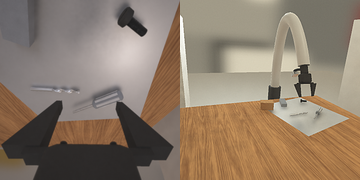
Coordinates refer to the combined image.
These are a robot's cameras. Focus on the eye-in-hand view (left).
- Say the depth of the spot at pixel x=93, y=69.
- 18.9 cm.
- Nearer to camera: the spot at pixel x=106, y=134, or the screwdriver at x=104, y=101?
- The screwdriver at x=104, y=101.
- Which one is less deep in the scene, the spot at pixel x=0, y=2 or the spot at pixel x=115, y=54?
- The spot at pixel x=0, y=2.
- Roughly how far is the spot at pixel x=93, y=69 from the spot at pixel x=166, y=111 in the actual scene?
- 23.7 cm.
- Distance of the bolt at x=132, y=22 from the lens?
- 12.0 cm.
- Give the 3D distance separating the spot at pixel x=107, y=75 and the screwdriver at x=104, y=101.
- 5.6 cm.
- Tell me the distance from the viewpoint to the spot at pixel x=22, y=22.
- 12.1 cm.
